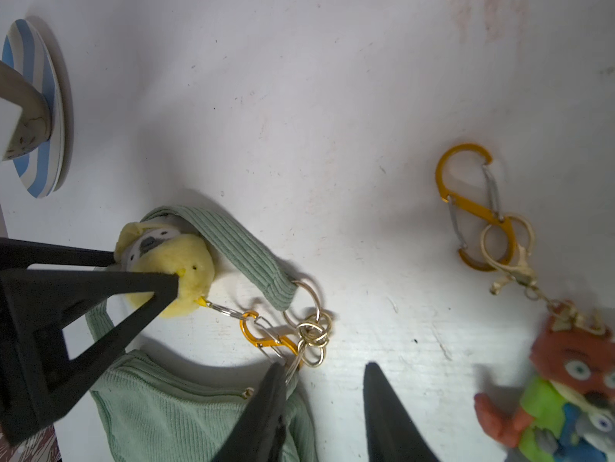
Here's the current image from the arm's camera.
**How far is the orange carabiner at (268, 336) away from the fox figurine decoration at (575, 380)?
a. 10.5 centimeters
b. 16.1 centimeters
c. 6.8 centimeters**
b

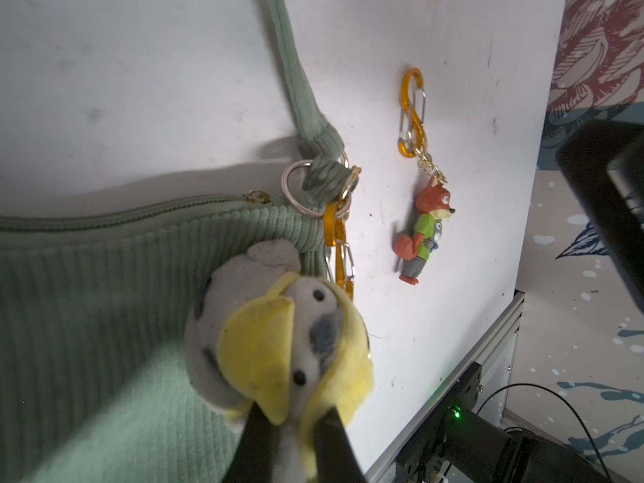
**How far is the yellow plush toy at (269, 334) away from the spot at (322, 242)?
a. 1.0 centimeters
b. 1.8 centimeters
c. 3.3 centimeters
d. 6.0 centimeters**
d

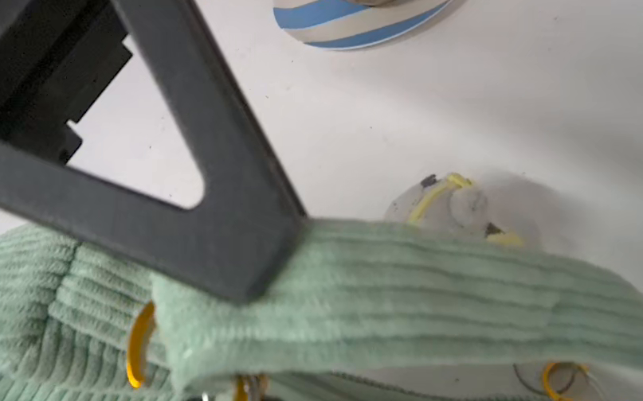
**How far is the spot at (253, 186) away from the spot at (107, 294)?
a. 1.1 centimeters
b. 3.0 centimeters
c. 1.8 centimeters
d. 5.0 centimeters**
d

